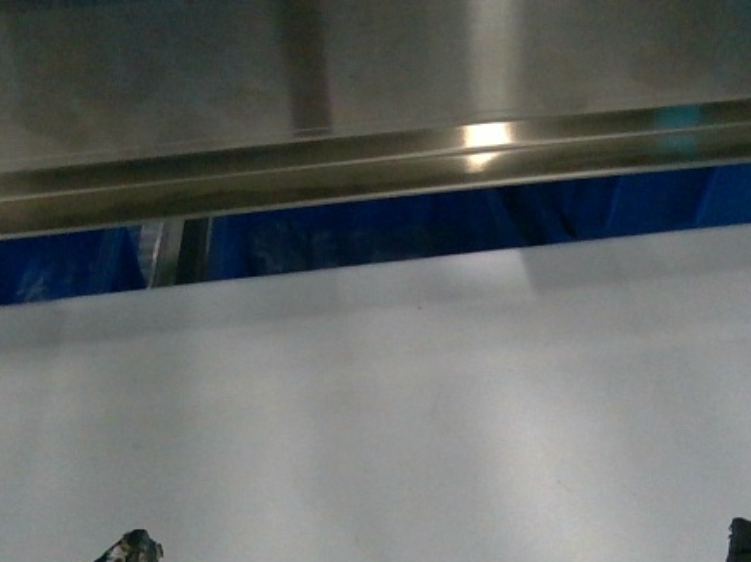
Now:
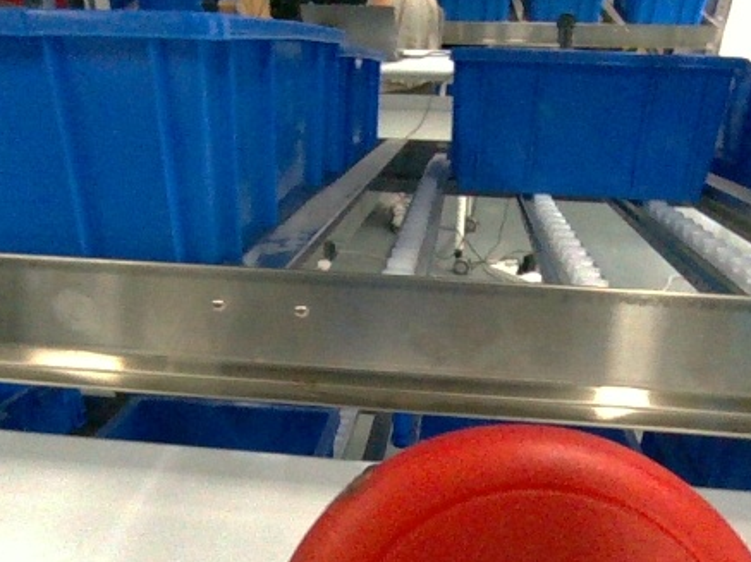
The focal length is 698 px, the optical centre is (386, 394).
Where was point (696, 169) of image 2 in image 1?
out of view
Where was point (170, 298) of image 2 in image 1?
out of view
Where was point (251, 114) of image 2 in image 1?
out of view
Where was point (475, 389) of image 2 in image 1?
[160, 175]
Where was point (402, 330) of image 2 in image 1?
out of view
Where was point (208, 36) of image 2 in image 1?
out of view
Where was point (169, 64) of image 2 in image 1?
out of view
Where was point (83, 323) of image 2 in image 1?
out of view
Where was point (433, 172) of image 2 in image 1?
out of view
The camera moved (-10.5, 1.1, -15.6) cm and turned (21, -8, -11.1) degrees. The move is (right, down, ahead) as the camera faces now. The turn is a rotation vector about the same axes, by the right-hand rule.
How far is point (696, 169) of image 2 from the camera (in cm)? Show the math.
Same point in image 1: out of view, so can't triangulate
Depth by eye ≈ 85.7 cm
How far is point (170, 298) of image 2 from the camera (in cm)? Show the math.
Same point in image 1: out of view, so can't triangulate
Depth by eye ≈ 46.0 cm
